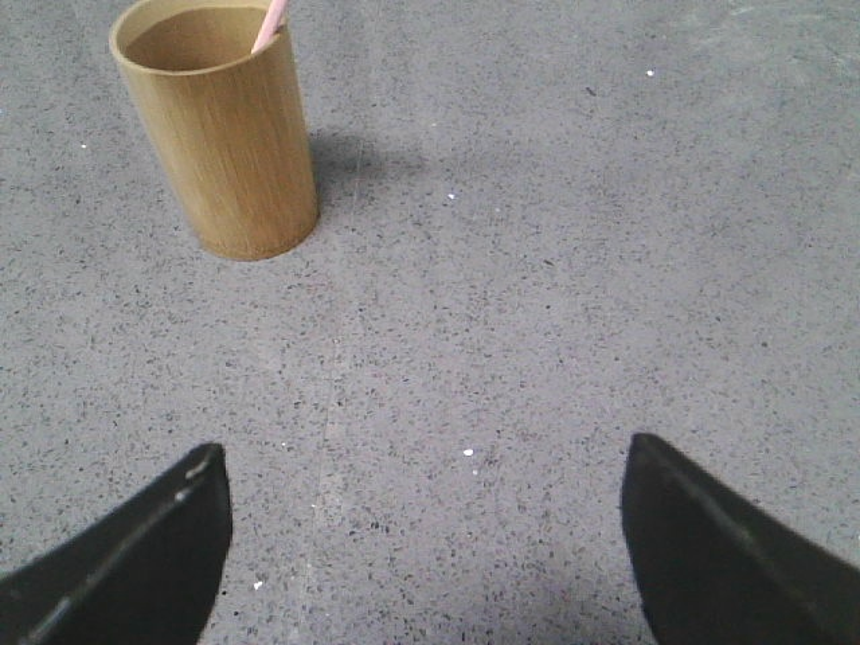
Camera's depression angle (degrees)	55
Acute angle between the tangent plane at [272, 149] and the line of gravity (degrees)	2
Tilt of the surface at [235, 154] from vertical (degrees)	3
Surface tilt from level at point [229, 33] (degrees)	85
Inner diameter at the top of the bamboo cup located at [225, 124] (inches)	2.8
